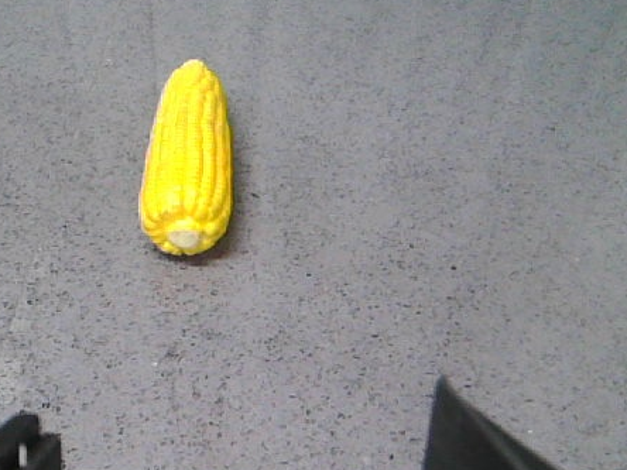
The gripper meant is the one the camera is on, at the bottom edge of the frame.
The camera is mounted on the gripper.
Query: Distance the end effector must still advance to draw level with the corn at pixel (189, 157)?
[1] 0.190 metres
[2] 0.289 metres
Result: [2] 0.289 metres
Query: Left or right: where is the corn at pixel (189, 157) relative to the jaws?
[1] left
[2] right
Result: [1] left
